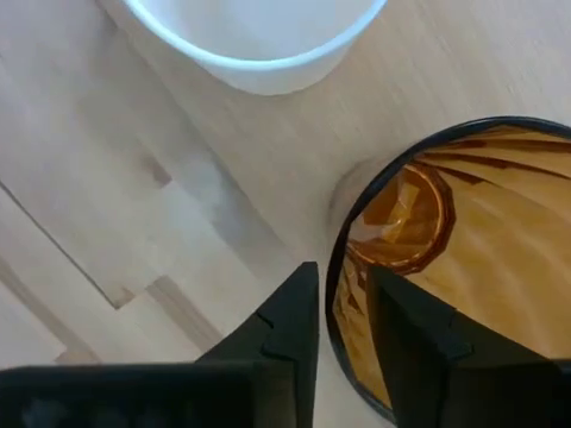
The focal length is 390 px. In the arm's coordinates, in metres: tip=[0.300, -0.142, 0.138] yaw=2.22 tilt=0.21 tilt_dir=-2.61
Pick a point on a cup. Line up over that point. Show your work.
Cup: at (507, 256)
Spot straight below the gripper: (329, 219)
Offset right in the image ≈ 0.068 m
Offset up in the image ≈ -0.006 m
Image right, in the arm's axes = (cos(yaw), sin(yaw)) = (cos(2.22), sin(2.22)) = (-0.605, 0.797)
Image up, in the arm's axes = (-sin(yaw), cos(yaw)) = (-0.797, -0.605)
Move = offset right · image right + offset up · image up = 0.068 · (-0.605, 0.797) + (-0.006) · (-0.797, -0.605) = (-0.036, 0.058) m
Target = tip + move = (0.300, -0.142) + (-0.036, 0.058) = (0.264, -0.084) m
Length of the move = √((-0.036)² + 0.058²) = 0.068 m
Lined up already (within 0.02 m)? 0.068 ≥ 0.02, so no
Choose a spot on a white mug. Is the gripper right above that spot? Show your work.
White mug: at (251, 42)
Spot straight below the gripper: (329, 219)
Offset right in the image ≈ -0.039 m
Offset up in the image ≈ 0.089 m
Image right, in the arm's axes = (cos(yaw), sin(yaw)) = (cos(2.22), sin(2.22)) = (-0.605, 0.797)
Image up, in the arm's axes = (-sin(yaw), cos(yaw)) = (-0.797, -0.605)
Move = offset right · image right + offset up · image up = -0.039 · (-0.605, 0.797) + 0.089 · (-0.797, -0.605) = (-0.047, -0.085) m
Target = tip + move = (0.300, -0.142) + (-0.047, -0.085) = (0.253, -0.227) m
Length of the move = √((-0.047)² + (-0.085)²) = 0.097 m
Lined up (within 0.02 m)? 0.097 ≥ 0.02, so no
